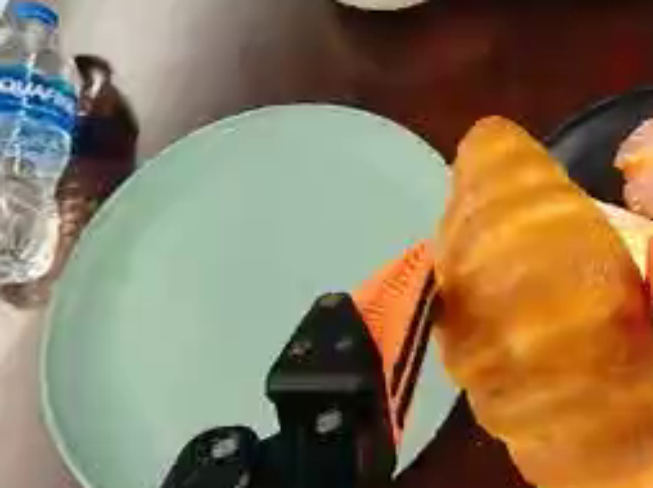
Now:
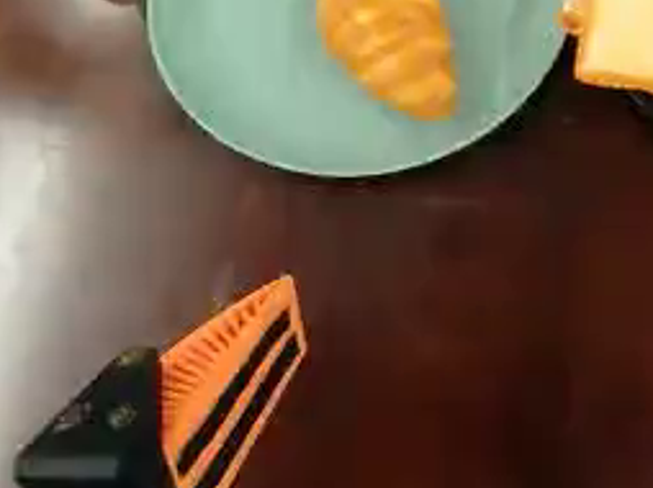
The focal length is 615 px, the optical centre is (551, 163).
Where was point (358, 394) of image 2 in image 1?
out of view
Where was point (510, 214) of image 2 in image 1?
out of view
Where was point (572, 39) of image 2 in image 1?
hidden
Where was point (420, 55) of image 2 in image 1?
hidden
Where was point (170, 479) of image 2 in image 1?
on the gripper
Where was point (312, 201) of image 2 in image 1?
out of view
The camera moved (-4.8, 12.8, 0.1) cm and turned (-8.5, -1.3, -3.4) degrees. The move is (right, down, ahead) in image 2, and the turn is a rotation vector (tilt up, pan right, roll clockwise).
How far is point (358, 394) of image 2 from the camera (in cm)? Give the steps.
In image 1: out of view, so can't triangulate
Estimated depth ≈ 31.3 cm
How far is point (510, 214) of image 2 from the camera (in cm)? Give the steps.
In image 1: out of view, so can't triangulate
Estimated depth ≈ 34.2 cm
